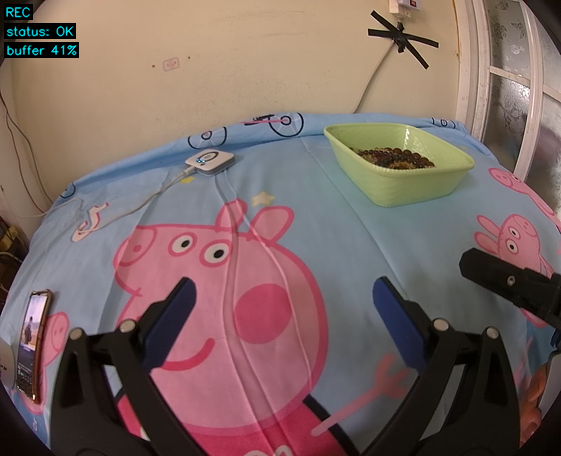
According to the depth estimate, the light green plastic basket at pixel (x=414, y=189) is 19.5 centimetres from the camera.
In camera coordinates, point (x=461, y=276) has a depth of 13.6 centimetres.
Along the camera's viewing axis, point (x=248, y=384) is 10.4 centimetres out.
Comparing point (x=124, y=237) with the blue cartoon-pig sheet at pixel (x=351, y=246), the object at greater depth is point (x=124, y=237).
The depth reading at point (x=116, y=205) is 29.5 centimetres.
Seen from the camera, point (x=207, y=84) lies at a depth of 34.5 centimetres.
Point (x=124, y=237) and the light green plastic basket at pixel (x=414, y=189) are 34.6 centimetres apart.
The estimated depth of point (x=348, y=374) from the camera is 10.3 centimetres.
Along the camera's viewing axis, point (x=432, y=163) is 26.1 centimetres out.
